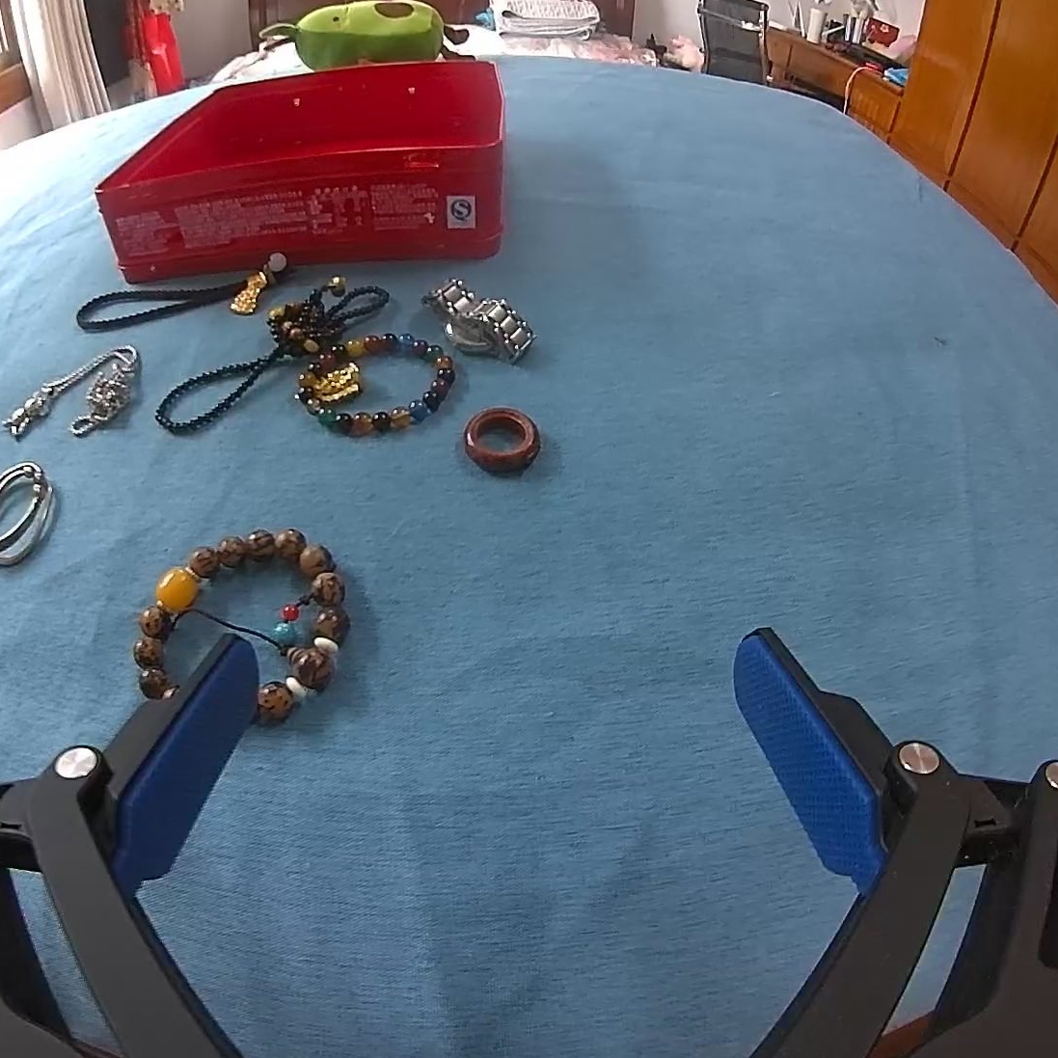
Reading the photo right to left like a line of Arabic text, do you come to the open red tin box at (304, 215) after or before the photo's centre?
[a] after
[b] before
=> a
If the robot turned its wrist camera as little as possible so that the open red tin box at (304, 215) ended up dead centre, would it turn left or right?
[a] left
[b] right
=> a
